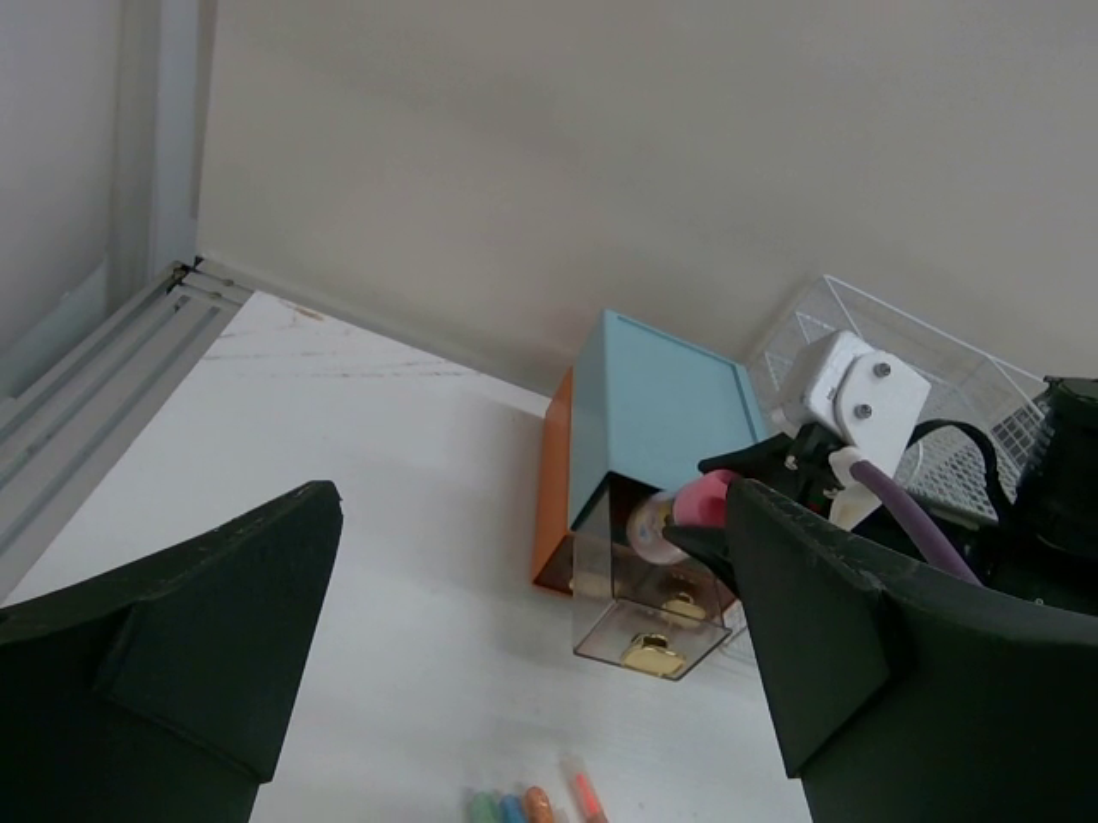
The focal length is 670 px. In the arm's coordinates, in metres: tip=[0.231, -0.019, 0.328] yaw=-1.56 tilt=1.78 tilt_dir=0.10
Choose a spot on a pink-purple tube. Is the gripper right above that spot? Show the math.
Pink-purple tube: at (929, 539)
Spot straight below the gripper: below the image
Error right in the image ≈ 0.131 m
Error up in the image ≈ 0.032 m
Image right, in the arm's axes = (cos(yaw), sin(yaw)) = (cos(-1.56), sin(-1.56)) = (0.011, -1.000)
Image up, in the arm's axes = (-sin(yaw), cos(yaw)) = (1.000, 0.011)
Move = error right × image right + error up × image up = 0.131 × (0.011, -1.000) + 0.032 × (1.000, 0.011) = (0.033, -0.131) m
Goal = tip + move = (0.231, -0.019) + (0.033, -0.131) = (0.264, -0.150) m
Distance to move = √(0.033² + (-0.131)²) = 0.135 m
Lined up (within 0.02 m)? 0.135 ≥ 0.02, so no
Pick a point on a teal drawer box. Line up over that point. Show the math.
Teal drawer box: at (661, 403)
Spot straight below the gripper: below the image
Error right in the image ≈ 0.180 m
Error up in the image ≈ 0.344 m
Image right, in the arm's axes = (cos(yaw), sin(yaw)) = (cos(-1.56), sin(-1.56)) = (0.011, -1.000)
Image up, in the arm's axes = (-sin(yaw), cos(yaw)) = (1.000, 0.011)
Move = error right × image right + error up × image up = 0.180 × (0.011, -1.000) + 0.344 × (1.000, 0.011) = (0.346, -0.176) m
Goal = tip + move = (0.231, -0.019) + (0.346, -0.176) = (0.577, -0.195) m
Distance to move = √(0.346² + (-0.176)²) = 0.388 m
Lined up to begin with (within 0.02 m)? 0.388 ≥ 0.02, so no
